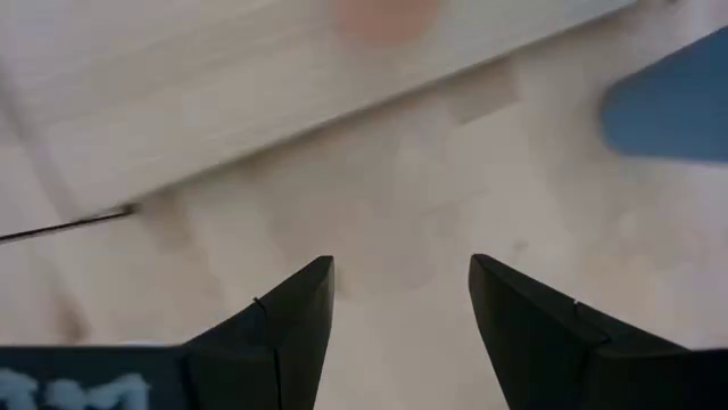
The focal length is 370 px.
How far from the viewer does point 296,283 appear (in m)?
0.084

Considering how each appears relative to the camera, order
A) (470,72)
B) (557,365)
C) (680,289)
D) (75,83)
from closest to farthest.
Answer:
(557,365), (75,83), (470,72), (680,289)

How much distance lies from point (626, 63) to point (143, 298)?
14.29 inches

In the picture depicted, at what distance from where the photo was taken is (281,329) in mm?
63

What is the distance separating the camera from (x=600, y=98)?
24.9cm

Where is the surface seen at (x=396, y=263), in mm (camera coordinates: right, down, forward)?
(22, 38, 252)

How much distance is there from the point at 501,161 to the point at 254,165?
16.5 centimetres

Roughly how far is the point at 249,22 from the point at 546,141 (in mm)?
201

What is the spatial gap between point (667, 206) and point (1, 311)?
46.1 centimetres

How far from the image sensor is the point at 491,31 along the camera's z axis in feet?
0.650

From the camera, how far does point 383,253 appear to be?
0.251m

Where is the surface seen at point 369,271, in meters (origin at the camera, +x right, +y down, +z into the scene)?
(0.003, 0.044, 0.251)

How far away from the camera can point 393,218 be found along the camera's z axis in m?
0.249

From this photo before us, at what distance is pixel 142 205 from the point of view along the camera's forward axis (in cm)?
23.8

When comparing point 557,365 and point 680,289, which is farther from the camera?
point 680,289

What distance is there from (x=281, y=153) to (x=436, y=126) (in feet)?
0.339

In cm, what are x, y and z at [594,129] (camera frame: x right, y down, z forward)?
(15.8, -5.4, 25.1)

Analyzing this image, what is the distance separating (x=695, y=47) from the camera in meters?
0.177

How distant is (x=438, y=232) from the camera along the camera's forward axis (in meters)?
0.252

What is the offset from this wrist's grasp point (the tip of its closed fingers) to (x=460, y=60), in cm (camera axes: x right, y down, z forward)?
(4.1, -9.8, 9.0)

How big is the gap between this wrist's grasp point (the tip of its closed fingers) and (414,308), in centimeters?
15.8

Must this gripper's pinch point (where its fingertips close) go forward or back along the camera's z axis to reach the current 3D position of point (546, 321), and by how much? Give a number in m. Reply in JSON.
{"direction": "back", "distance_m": 0.042}

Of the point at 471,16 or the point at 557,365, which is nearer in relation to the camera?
the point at 557,365

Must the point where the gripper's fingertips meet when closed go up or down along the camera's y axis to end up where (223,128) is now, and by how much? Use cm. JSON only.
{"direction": "up", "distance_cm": 6.1}

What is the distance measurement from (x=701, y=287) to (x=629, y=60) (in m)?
0.174

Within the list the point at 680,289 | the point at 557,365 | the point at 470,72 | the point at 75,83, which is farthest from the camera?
the point at 680,289

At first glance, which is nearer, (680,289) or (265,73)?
(265,73)
